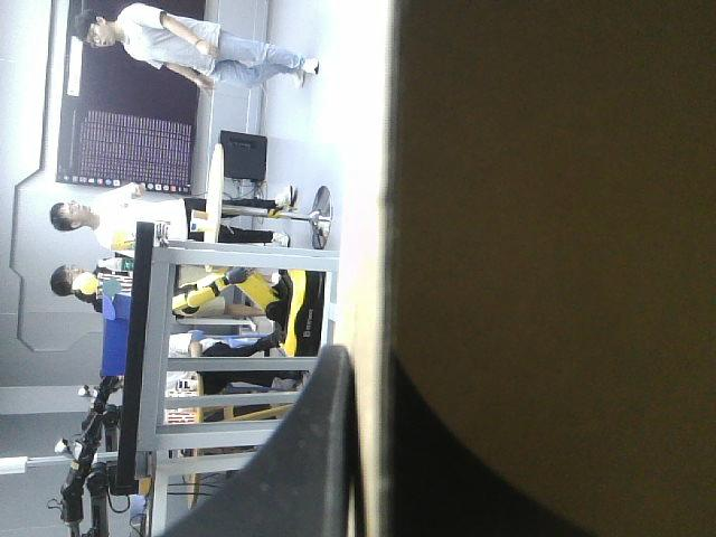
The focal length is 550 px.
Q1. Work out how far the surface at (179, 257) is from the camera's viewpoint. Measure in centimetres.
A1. 187.1 centimetres

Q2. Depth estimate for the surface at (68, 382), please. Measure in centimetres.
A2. 528.1 centimetres

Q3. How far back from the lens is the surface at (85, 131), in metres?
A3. 5.229 metres

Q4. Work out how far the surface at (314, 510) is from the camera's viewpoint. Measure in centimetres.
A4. 6.3 centimetres

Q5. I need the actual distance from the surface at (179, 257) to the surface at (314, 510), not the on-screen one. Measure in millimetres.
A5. 1900 millimetres

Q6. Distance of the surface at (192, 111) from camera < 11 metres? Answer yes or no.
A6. Yes

